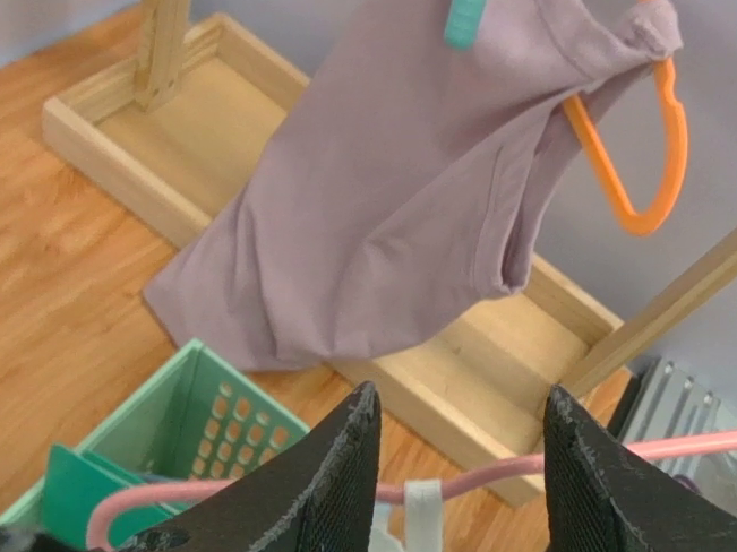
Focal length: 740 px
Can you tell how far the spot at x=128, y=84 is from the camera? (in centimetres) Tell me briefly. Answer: From the lens, the spot at x=128, y=84 is about 76.8 centimetres away.
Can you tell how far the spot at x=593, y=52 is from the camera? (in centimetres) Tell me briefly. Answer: From the lens, the spot at x=593, y=52 is about 39.8 centimetres away.
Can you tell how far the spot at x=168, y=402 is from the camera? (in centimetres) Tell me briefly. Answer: From the lens, the spot at x=168, y=402 is about 38.8 centimetres away.
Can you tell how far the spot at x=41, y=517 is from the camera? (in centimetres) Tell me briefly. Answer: From the lens, the spot at x=41, y=517 is about 33.5 centimetres away.
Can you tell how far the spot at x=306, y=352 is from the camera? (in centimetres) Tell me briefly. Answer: From the lens, the spot at x=306, y=352 is about 62.1 centimetres away.
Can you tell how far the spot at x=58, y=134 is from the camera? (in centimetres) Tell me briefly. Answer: From the lens, the spot at x=58, y=134 is about 72.1 centimetres away.
